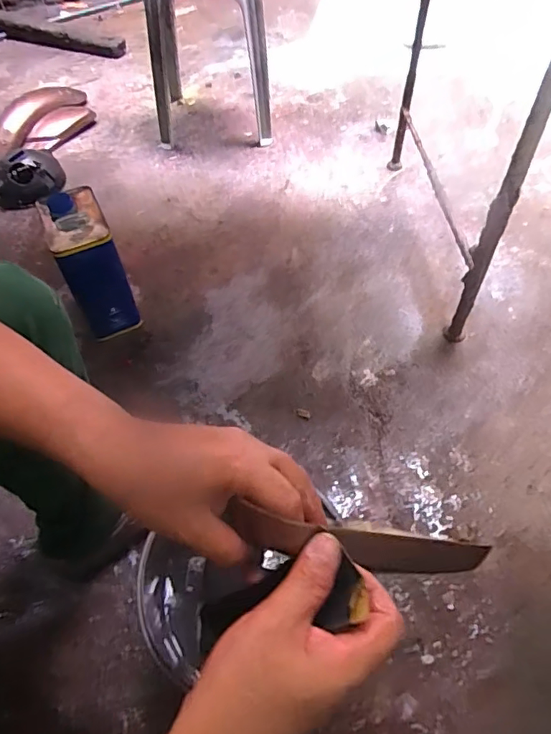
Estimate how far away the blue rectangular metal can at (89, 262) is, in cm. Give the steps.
Endpoints: (61, 191), (115, 336)
True size ≈ 29.0 cm
Size in pixels = sqrt((115 - 61)^2 + (336 - 191)^2) = 155 px
Focal length ≈ 500 px
Depth = focal length * true size / size in pixels = 500 * 29.0 / 155 = 93.5 cm
